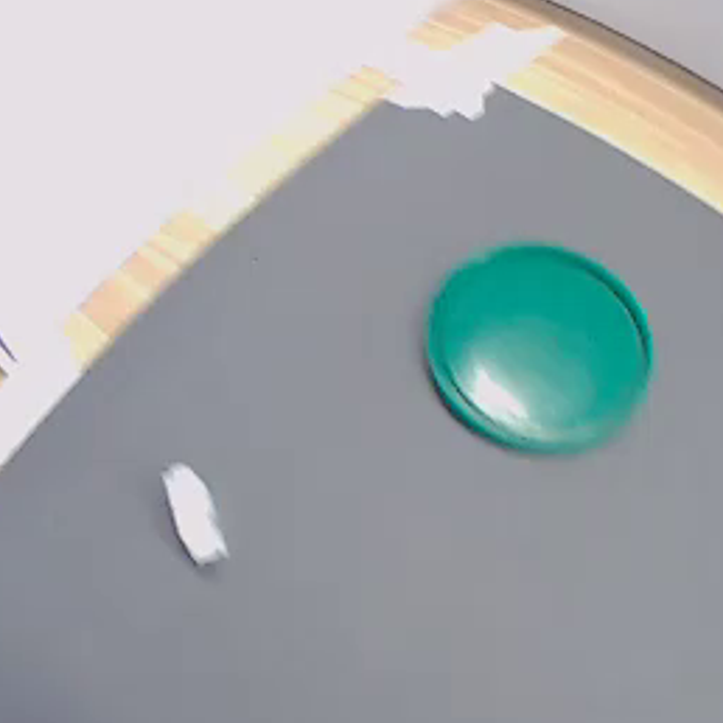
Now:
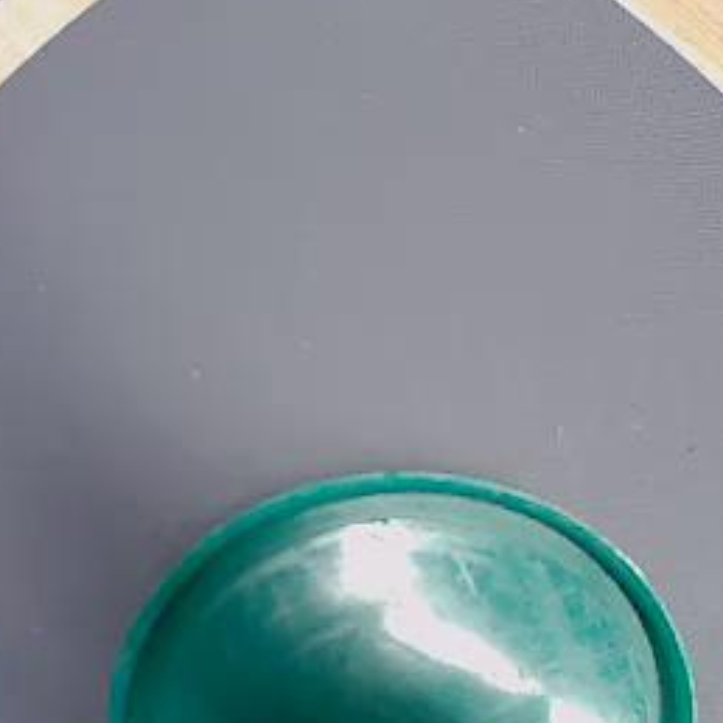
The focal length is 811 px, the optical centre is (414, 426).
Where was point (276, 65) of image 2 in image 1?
[445, 151]
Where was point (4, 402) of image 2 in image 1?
[365, 251]
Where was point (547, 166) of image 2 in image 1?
[547, 174]
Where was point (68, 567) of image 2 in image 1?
[403, 297]
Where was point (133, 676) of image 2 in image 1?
[438, 317]
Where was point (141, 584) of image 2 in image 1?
[435, 297]
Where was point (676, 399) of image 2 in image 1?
[607, 233]
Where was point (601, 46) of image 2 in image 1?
[558, 136]
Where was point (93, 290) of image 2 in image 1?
[397, 216]
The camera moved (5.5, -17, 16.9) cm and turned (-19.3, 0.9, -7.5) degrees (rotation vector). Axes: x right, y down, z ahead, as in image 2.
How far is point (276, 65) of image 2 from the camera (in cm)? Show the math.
Same point in image 1: (445, 151)
Lens distortion: too large to triangulate
Depth by eye ≈ 11.6 cm
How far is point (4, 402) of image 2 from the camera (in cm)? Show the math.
Same point in image 1: (365, 251)
Lens distortion: too large to triangulate
Depth by eye ≈ 10.8 cm
